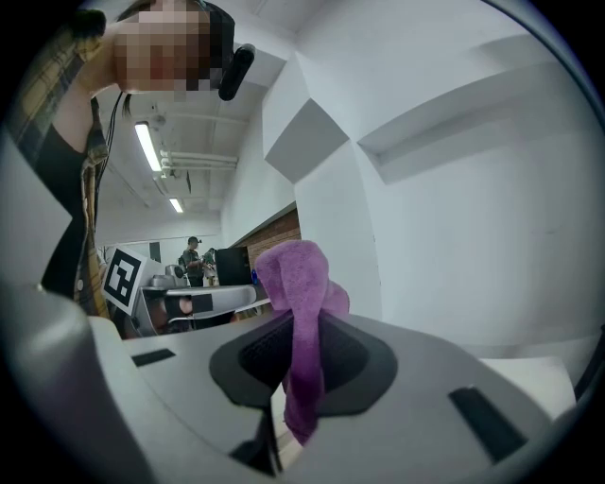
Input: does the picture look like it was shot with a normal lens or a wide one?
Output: it looks like a very wide fisheye lens, with curved distortion and dark corners.
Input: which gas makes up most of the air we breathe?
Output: nitrogen
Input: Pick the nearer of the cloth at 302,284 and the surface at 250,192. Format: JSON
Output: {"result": "cloth at 302,284"}
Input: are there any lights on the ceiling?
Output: yes, long white ones
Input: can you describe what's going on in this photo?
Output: a gripper is holding a soft purple cloth between its dark jaws in a white-walled indoor space. a person with a blurred-out face leans in at the upper left, and someone else stands in the background. there's also a black and white square marker off to the left.
